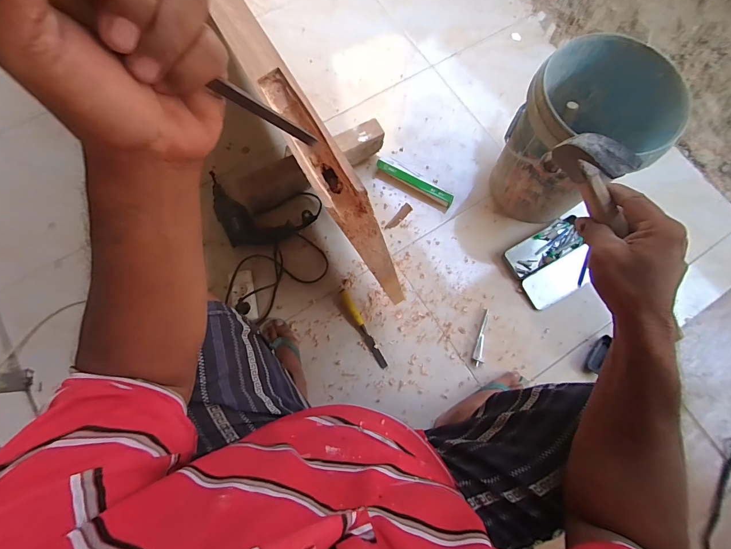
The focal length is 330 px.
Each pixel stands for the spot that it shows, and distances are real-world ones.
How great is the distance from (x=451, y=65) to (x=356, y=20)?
38.5cm

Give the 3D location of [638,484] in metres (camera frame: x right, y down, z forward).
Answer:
(0.265, 0.203, 0.309)

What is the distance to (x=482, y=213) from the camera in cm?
96.0

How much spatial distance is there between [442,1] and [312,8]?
0.480 metres

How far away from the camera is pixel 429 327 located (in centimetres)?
90.7

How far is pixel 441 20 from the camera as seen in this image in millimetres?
1226

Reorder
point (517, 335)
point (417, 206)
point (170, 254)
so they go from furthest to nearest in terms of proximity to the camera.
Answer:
point (417, 206), point (517, 335), point (170, 254)

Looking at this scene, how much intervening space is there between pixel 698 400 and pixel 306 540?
1.134 meters

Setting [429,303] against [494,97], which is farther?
[494,97]

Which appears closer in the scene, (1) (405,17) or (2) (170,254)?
(2) (170,254)

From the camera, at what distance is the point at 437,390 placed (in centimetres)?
87.1

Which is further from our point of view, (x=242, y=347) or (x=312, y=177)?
(x=242, y=347)

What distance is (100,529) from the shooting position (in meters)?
0.205

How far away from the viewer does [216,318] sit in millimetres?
453

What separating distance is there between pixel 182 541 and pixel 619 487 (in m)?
0.384

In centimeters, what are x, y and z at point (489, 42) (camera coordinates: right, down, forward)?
(45.1, -83.2, 119.1)

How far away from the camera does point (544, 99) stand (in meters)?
0.665

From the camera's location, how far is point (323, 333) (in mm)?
913

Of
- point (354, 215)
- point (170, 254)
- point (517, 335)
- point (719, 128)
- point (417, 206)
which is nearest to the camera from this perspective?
point (170, 254)

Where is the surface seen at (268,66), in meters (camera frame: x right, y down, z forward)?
(-0.089, -0.193, 0.315)

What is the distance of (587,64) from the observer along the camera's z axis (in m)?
0.776

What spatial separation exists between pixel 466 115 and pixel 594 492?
1085 millimetres

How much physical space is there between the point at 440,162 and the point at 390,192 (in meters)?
0.188
